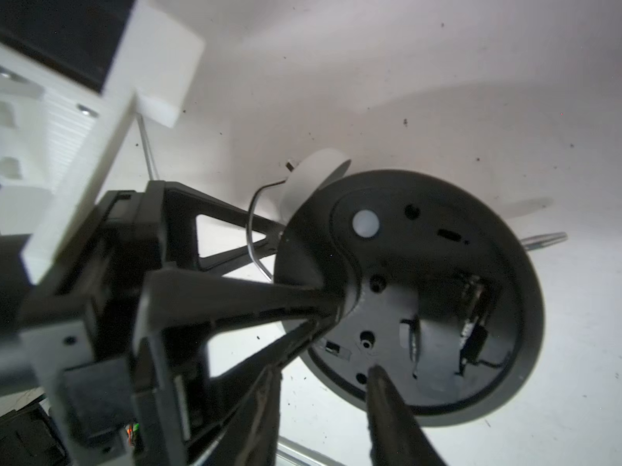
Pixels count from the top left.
Tell me how far into the scene the point at (352, 345) sits, measured from the camera.
(A) 135 mm (B) 67 mm (C) 17 mm (D) 33 mm
Answer: A
Find the depth of the point at (580, 79).
(A) 62 mm (B) 109 mm
Answer: B
Less than 69 mm between the lens and the point at (416, 97)?
(A) Yes (B) No
Answer: B
what is distance between the point at (385, 109) and the point at (352, 345)
(A) 189 mm (B) 122 mm
Answer: B
